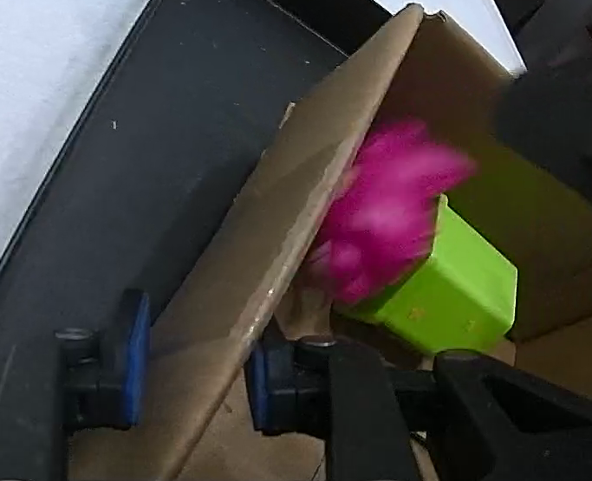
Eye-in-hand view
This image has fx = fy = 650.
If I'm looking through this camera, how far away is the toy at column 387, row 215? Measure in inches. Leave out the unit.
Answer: 7.2
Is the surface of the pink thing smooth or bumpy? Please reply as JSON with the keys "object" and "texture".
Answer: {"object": "pink thing", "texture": "bumpy"}
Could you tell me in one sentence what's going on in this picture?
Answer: A dark gripper with blue pads reaches around the side of an open cardboard box that holds a bright pink, bumpy object and a lime-green blocky one.
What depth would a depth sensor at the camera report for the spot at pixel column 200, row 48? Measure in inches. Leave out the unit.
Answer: 10.2
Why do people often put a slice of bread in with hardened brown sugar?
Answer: To soften it with moisture
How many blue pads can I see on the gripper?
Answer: Two blue pads
